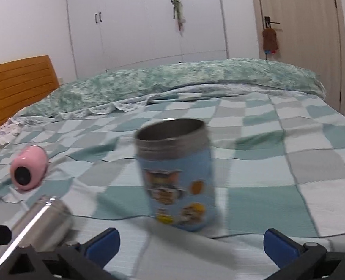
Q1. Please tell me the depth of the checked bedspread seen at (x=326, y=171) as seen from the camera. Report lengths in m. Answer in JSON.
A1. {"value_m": 0.274}

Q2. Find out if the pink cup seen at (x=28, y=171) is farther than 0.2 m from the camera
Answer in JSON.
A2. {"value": true}

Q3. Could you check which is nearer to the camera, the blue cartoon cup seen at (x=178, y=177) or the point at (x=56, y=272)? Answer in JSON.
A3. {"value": "point at (x=56, y=272)"}

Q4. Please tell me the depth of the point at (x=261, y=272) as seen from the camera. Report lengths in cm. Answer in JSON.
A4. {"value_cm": 15.2}

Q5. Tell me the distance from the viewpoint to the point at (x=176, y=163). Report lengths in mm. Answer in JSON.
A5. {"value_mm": 201}

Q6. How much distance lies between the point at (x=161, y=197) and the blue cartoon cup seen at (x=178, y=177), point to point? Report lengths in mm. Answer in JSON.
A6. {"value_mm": 31}

